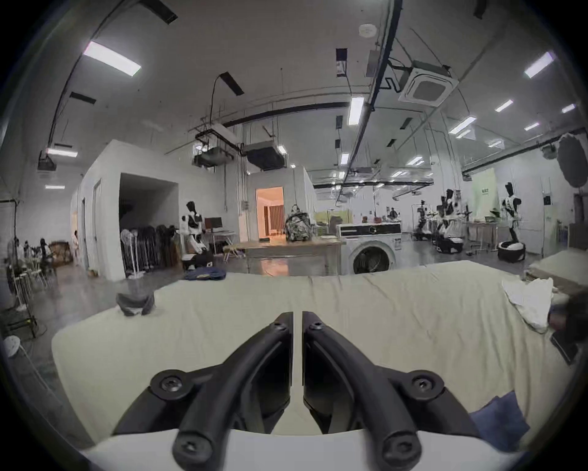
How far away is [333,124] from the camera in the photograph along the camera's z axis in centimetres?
648.0

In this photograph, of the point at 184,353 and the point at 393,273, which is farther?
the point at 393,273

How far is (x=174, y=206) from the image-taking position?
4303 millimetres

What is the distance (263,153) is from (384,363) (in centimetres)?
590.6

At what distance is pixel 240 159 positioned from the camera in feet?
20.521

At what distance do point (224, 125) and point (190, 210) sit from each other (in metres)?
2.462

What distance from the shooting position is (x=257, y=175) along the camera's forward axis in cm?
672.9

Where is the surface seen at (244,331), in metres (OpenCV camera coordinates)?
(-0.152, 0.293, 0.468)

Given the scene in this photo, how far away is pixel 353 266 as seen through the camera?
5.017ft

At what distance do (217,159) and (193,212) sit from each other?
2989 millimetres

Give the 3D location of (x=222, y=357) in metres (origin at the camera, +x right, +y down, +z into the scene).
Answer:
(-0.181, 0.303, 0.346)

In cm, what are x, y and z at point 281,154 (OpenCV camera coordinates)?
(-47.3, -296.4, 592.3)

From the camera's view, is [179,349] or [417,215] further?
[417,215]

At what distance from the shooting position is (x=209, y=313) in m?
0.564

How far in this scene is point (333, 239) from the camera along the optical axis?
1.507 meters

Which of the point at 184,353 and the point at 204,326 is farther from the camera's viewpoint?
the point at 204,326

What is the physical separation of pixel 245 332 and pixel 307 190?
692.7cm

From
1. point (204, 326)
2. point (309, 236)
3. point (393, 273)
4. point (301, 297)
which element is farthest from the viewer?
point (309, 236)

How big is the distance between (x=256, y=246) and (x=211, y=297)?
731 millimetres

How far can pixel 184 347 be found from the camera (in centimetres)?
35.6

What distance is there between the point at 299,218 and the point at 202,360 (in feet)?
4.452

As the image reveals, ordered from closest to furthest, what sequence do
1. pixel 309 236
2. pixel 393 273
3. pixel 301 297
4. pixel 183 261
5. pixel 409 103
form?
pixel 301 297 → pixel 393 273 → pixel 309 236 → pixel 183 261 → pixel 409 103

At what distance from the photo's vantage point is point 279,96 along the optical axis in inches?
157.51
